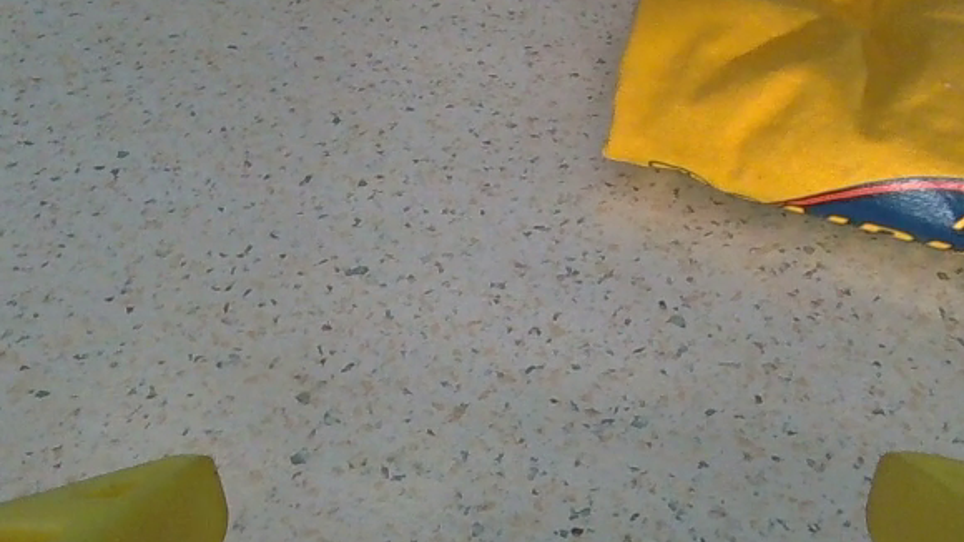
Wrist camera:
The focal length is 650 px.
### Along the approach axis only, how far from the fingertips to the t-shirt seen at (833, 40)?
14.8 centimetres

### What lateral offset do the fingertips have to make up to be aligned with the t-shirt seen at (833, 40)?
right: 9.4 centimetres

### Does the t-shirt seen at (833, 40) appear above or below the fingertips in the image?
above

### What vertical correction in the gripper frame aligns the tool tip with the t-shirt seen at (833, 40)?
up: 4.0 centimetres

